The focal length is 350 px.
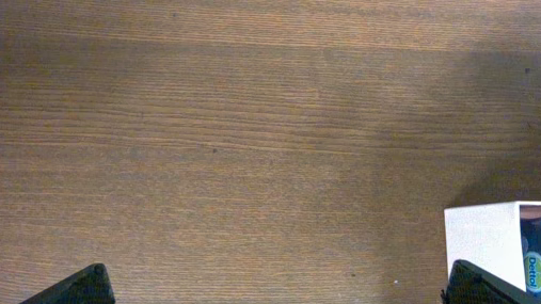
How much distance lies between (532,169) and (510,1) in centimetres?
17.5

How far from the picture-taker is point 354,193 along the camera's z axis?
30.4cm

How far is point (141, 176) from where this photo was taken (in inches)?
12.24

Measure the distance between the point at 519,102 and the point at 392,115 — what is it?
0.409 ft

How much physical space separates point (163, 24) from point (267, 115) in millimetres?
140

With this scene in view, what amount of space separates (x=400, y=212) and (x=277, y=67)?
175 mm

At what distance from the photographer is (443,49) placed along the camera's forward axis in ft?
1.098

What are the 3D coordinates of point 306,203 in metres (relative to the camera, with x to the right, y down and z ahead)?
(0.032, 0.045, 0.303)

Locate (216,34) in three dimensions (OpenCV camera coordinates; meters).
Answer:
(-0.053, -0.114, 0.342)

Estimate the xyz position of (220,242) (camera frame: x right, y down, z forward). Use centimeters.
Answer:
(-4.3, 7.8, 29.7)

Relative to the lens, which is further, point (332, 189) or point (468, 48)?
point (468, 48)

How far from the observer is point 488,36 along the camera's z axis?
0.337 metres

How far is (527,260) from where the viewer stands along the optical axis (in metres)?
0.205

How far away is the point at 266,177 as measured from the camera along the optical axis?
309 millimetres

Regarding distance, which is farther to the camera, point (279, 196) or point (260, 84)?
point (260, 84)

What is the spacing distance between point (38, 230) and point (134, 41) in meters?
0.193

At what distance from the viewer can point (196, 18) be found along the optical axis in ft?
1.136

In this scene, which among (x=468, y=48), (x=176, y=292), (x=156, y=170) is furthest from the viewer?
(x=468, y=48)

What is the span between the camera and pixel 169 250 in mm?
296

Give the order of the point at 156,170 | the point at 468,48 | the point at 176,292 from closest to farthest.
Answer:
the point at 176,292 < the point at 156,170 < the point at 468,48

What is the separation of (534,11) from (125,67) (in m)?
0.412

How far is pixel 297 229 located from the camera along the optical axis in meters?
0.298

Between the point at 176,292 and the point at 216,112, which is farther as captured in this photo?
the point at 216,112
